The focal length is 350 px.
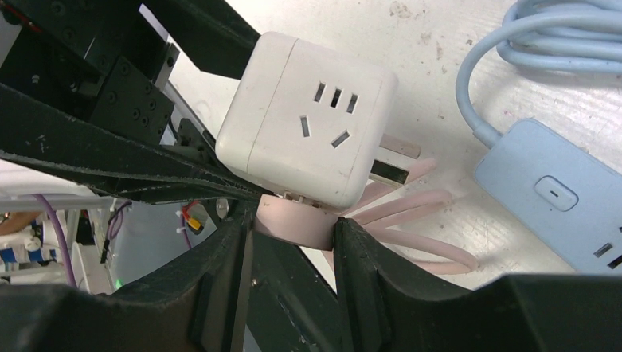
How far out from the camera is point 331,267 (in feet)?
1.01

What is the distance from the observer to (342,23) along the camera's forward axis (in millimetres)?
309

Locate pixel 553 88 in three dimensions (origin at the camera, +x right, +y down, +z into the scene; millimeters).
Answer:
(134, -49, 194)

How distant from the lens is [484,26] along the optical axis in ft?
0.73

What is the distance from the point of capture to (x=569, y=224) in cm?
16.4

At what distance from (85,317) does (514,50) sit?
0.22m

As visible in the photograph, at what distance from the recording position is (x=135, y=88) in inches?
6.64

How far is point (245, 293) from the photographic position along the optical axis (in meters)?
0.12

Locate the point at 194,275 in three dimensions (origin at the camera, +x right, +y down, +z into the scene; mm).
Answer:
(-27, 23, 80)

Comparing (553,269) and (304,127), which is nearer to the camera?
(304,127)

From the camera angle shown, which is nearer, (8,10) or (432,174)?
(8,10)

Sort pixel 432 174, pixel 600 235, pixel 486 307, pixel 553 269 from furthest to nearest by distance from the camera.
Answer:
pixel 432 174
pixel 553 269
pixel 600 235
pixel 486 307

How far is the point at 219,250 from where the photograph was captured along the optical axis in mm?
99

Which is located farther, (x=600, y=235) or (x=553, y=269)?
(x=553, y=269)

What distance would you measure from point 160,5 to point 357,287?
14.6 centimetres

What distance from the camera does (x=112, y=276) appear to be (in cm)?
86.5

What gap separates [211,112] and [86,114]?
0.35m

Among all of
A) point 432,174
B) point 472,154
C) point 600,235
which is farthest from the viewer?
point 432,174

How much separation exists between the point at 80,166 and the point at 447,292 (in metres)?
0.13

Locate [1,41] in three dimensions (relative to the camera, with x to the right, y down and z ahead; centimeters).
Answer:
(-10.6, -4.6, 11.4)

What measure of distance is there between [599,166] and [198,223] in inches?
17.65

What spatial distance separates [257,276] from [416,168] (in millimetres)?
234

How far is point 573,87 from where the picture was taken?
188 millimetres
